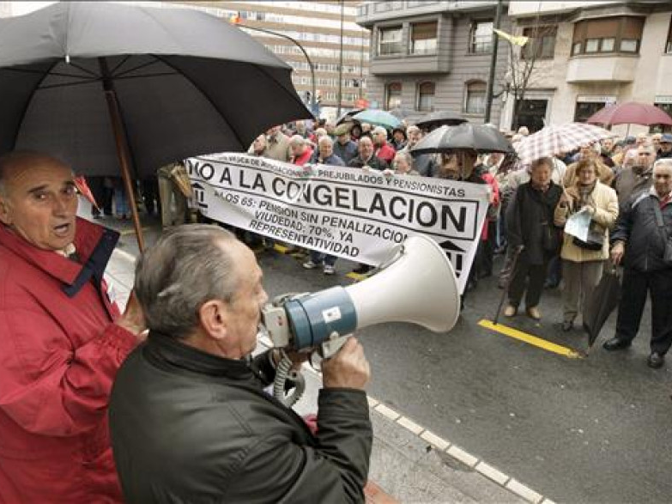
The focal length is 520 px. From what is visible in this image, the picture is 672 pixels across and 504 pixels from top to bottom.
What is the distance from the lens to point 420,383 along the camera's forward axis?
4309 mm

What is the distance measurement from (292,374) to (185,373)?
38cm

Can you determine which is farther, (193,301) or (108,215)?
(108,215)

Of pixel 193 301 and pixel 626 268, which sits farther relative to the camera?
pixel 626 268

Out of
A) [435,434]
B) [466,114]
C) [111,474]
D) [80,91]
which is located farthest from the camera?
[466,114]

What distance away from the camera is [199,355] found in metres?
1.12

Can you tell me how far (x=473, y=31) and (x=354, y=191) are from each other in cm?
2972

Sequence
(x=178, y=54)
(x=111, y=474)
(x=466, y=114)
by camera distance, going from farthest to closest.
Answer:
(x=466, y=114) > (x=111, y=474) > (x=178, y=54)

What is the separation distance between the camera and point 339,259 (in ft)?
26.4

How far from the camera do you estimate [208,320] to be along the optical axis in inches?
44.3

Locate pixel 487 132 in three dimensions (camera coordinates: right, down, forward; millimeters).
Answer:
(1671, -1322, 5757)

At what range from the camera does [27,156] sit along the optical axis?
5.09 feet

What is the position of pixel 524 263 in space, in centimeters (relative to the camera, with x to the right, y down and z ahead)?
(206, 12, 568)

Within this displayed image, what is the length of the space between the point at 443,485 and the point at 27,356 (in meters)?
2.45

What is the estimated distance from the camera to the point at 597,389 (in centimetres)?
432

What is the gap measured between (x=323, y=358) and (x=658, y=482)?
299 cm

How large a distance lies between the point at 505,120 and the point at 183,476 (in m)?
30.2

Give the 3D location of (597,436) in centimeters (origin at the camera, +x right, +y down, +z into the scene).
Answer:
(182, 129, 364)

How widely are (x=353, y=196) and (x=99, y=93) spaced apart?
13.6ft

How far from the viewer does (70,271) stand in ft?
4.83

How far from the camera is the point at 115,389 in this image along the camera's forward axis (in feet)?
3.86

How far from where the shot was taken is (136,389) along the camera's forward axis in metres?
1.11
